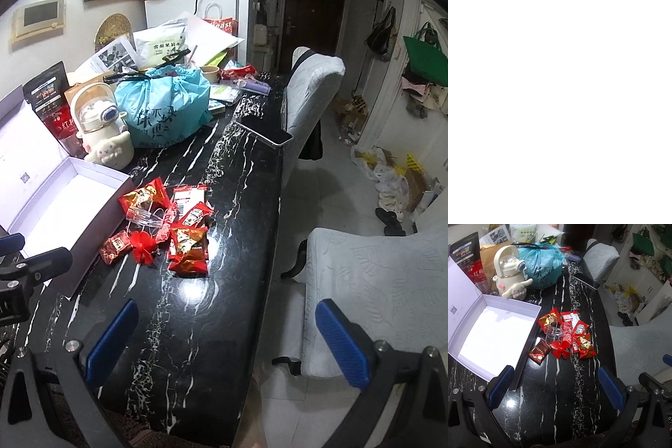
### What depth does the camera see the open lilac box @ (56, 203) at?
0.368 metres

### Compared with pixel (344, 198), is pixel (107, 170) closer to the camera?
Yep

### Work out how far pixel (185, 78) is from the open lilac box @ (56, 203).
0.399 metres

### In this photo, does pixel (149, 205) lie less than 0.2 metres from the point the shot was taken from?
Nope

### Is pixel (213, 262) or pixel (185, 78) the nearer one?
Pixel (213, 262)

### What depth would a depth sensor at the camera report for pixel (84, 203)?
0.364 metres

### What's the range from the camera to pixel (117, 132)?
0.341 metres

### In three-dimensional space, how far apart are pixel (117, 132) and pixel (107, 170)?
0.075 metres

